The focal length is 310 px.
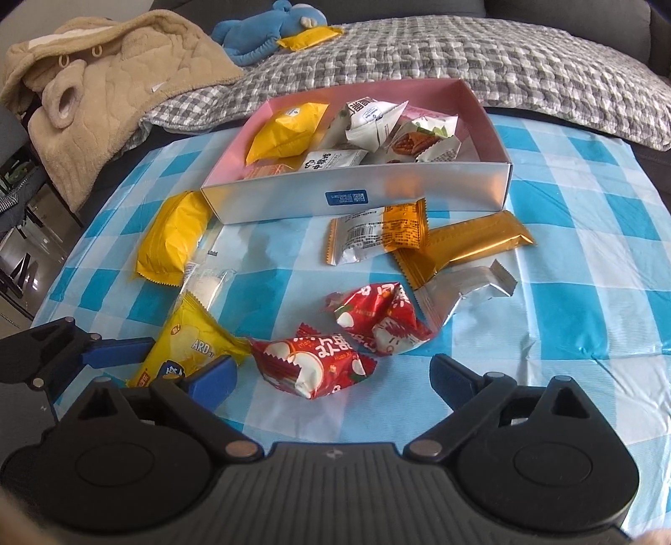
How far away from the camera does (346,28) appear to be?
1.802 ft

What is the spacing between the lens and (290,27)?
52.4 centimetres

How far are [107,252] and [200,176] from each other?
15.8 cm

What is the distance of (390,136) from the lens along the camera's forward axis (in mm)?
280

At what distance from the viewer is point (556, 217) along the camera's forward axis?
20.2cm

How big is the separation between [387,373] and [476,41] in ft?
1.493

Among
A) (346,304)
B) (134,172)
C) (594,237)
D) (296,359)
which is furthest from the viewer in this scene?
(134,172)

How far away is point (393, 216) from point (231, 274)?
133 mm

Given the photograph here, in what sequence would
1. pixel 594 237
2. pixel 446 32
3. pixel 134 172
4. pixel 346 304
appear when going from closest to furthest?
pixel 346 304
pixel 594 237
pixel 446 32
pixel 134 172

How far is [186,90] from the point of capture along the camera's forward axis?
469 millimetres

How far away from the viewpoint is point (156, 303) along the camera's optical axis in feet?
0.816

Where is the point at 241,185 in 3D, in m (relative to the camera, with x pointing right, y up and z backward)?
(-0.074, 0.081, -0.238)

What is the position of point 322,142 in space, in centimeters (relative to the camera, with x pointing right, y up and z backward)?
(-1.0, 14.2, -28.9)

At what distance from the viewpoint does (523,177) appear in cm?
23.4

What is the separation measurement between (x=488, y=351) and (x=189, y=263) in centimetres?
22.9

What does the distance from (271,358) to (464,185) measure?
0.177 meters

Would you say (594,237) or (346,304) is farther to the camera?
(594,237)

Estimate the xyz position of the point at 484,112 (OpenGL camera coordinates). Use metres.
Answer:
(0.139, 0.158, -0.229)

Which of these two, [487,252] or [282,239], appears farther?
[282,239]

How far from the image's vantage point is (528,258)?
18.7 centimetres

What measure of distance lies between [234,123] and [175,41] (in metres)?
0.548

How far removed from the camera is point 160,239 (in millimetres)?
234

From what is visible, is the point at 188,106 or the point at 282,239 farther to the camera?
the point at 188,106
